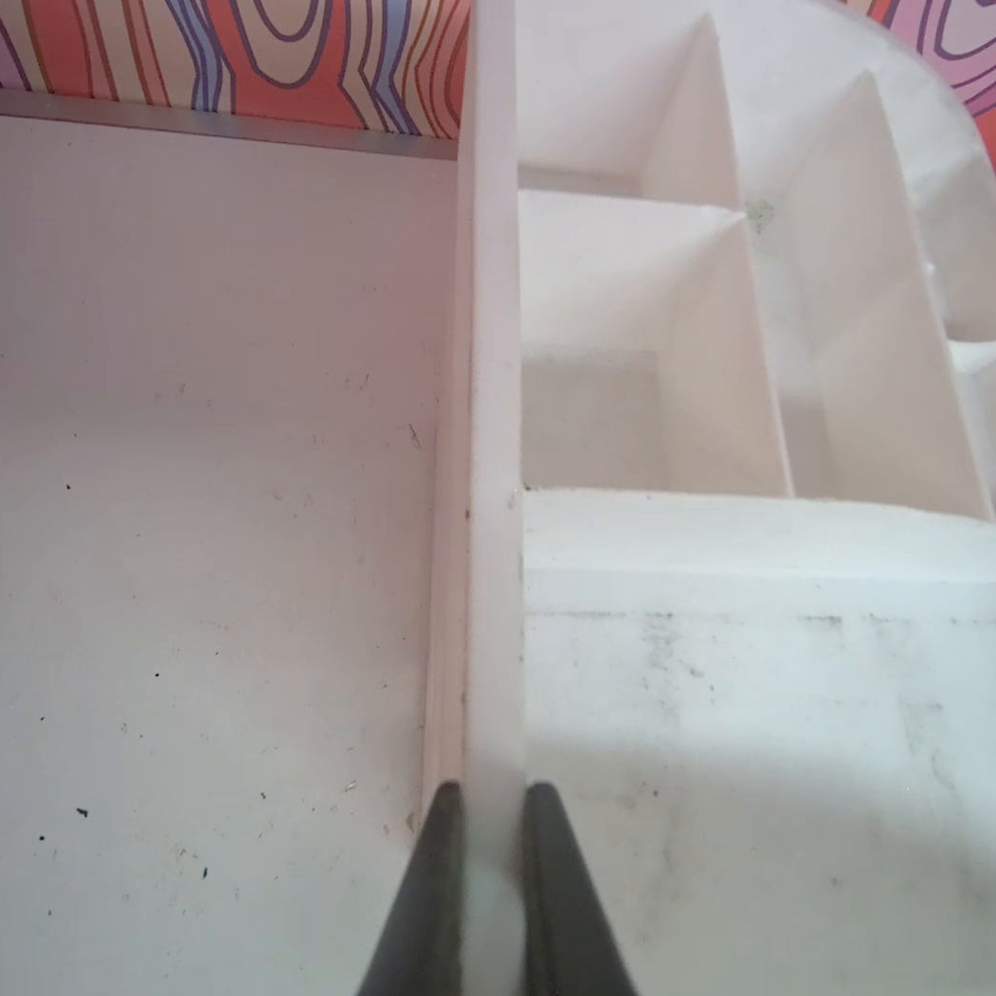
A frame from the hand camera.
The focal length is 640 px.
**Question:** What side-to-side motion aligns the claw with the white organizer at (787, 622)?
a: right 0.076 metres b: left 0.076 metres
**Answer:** a: right 0.076 metres

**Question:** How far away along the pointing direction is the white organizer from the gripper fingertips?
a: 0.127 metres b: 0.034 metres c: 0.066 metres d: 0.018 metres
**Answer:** c: 0.066 metres

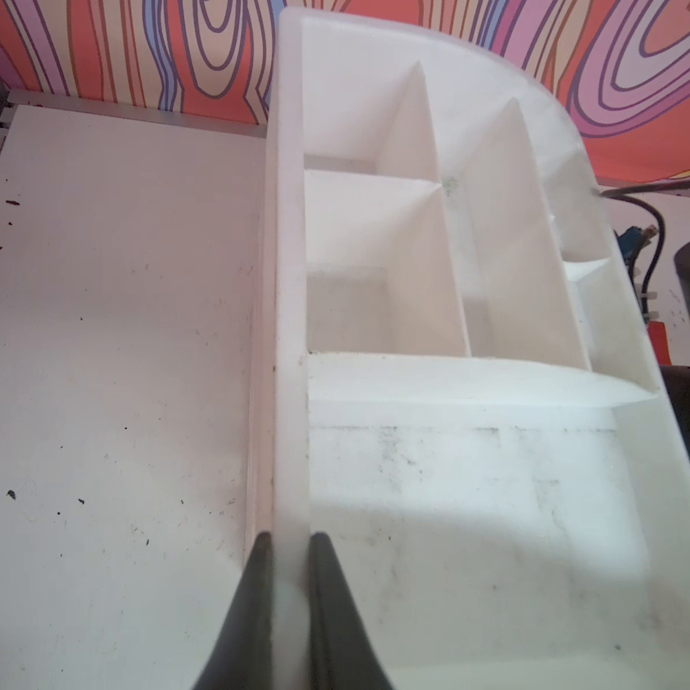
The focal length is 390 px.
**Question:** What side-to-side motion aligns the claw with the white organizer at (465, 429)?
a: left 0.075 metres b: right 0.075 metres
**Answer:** b: right 0.075 metres

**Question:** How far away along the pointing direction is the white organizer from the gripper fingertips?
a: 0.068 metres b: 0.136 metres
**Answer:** a: 0.068 metres

